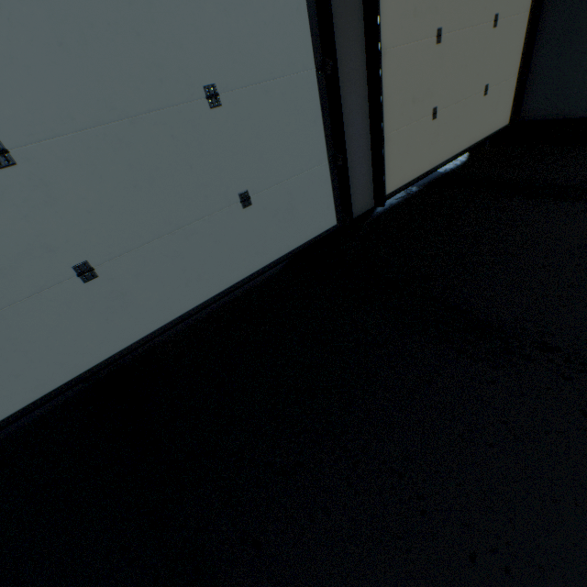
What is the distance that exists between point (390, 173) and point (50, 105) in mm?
2212

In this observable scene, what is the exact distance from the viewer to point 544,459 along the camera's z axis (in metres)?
0.85

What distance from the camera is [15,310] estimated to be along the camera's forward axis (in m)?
1.26

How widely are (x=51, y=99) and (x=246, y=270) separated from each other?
1162 millimetres

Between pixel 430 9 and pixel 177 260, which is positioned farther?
pixel 430 9

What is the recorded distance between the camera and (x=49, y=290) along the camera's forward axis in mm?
1309

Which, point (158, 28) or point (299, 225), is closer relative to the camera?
point (158, 28)

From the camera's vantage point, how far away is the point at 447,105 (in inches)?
102

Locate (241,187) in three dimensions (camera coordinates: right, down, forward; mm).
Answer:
(-299, -611, 1692)

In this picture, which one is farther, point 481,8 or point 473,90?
point 473,90

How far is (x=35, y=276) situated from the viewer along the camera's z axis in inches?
49.6

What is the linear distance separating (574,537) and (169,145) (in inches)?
76.2

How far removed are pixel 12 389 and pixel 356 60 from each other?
2638 millimetres

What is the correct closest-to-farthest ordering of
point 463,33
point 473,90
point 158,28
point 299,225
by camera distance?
point 158,28, point 299,225, point 463,33, point 473,90

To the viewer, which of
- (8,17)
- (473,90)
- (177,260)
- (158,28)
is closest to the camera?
(8,17)

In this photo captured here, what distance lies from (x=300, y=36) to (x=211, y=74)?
59 centimetres

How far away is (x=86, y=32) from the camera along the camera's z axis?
3.60 ft

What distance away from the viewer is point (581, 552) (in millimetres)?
688

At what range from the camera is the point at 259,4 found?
4.64 feet

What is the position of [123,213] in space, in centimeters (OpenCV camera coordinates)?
(-80, -38, 138)

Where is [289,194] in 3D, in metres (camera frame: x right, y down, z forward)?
(-0.03, -0.64, 1.91)

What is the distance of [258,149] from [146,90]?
23.4 inches

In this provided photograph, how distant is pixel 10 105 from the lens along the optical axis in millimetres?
1046
